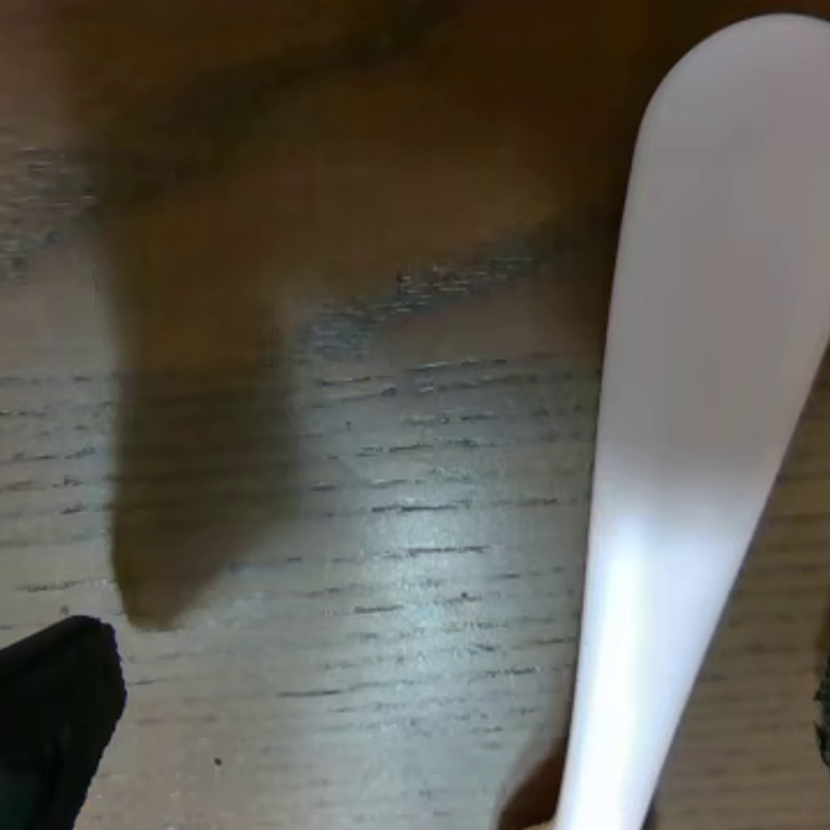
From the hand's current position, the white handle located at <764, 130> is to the right.
